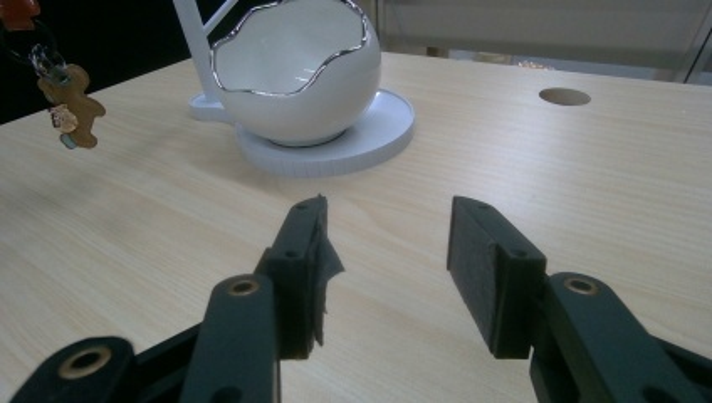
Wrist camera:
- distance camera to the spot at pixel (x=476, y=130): 339 millimeters
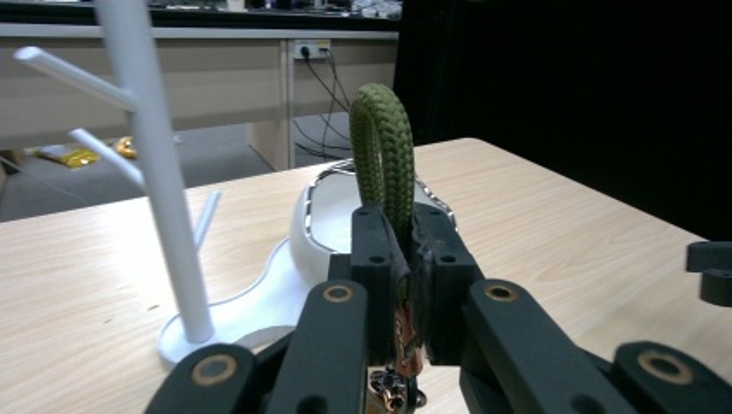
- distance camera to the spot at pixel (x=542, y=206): 531 millimeters
